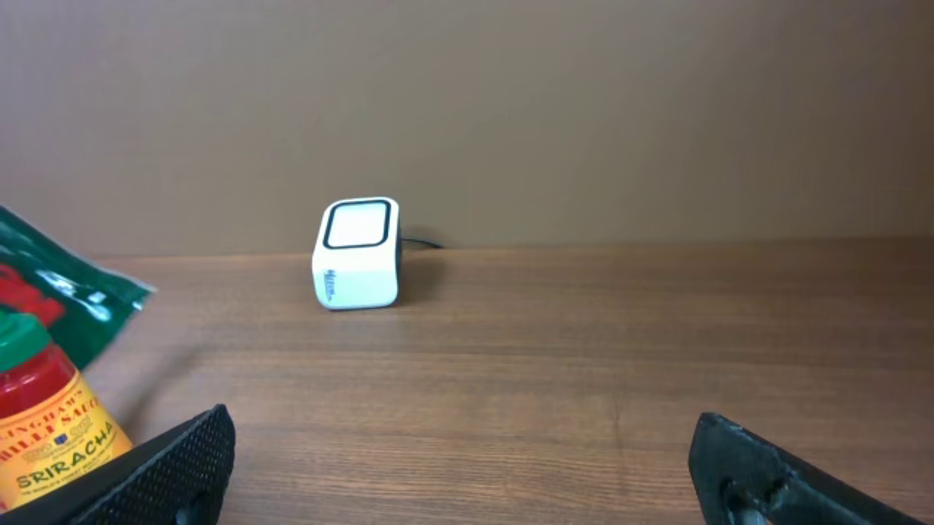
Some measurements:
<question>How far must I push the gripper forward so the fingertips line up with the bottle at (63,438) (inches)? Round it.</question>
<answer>4 in</answer>
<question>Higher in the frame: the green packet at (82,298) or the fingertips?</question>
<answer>the green packet at (82,298)</answer>
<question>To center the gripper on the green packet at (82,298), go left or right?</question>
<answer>left</answer>
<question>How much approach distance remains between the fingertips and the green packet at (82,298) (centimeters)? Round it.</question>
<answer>23 cm</answer>
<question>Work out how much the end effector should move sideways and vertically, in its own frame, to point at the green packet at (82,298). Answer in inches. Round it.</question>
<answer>left by 11 in, then down by 4 in</answer>
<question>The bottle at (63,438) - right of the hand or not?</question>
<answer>no</answer>
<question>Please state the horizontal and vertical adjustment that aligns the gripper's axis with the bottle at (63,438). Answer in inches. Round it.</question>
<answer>left by 8 in, then down by 4 in</answer>
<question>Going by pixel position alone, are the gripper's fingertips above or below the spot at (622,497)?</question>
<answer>above</answer>
